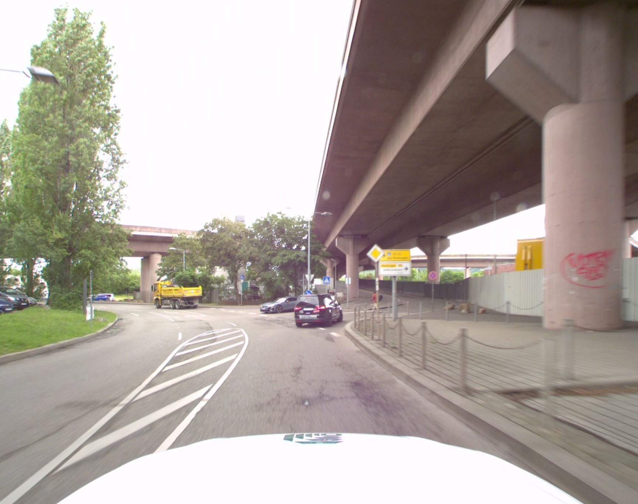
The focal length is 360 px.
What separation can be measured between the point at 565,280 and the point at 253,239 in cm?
3952

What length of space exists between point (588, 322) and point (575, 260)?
1850mm

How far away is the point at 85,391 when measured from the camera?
19.6 feet

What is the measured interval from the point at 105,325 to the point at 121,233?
1675cm

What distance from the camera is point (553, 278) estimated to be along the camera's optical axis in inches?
456

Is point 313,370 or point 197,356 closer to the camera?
point 313,370

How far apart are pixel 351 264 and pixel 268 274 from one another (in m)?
17.5

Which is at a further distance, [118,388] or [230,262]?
[230,262]

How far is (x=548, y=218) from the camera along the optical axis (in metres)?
12.1

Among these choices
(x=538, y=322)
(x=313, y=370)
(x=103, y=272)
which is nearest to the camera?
(x=313, y=370)

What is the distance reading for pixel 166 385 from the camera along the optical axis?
632 cm

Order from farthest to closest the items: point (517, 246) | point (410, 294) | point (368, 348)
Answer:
1. point (410, 294)
2. point (517, 246)
3. point (368, 348)

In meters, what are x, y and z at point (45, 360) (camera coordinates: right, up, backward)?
(-7.71, -2.99, -9.51)

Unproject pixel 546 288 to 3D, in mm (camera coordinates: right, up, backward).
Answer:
(7378, -1207, -11859)

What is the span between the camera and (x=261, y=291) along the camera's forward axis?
178 ft

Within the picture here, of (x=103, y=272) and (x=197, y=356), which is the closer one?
(x=197, y=356)

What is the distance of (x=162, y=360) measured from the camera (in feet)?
29.6

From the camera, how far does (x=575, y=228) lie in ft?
36.8

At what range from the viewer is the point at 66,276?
105 ft

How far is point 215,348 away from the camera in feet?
37.1

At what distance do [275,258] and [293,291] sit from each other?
42.9 ft

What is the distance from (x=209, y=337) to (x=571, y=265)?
1318cm

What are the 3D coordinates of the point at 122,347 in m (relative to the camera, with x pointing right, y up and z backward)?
(-6.92, -3.28, -12.01)
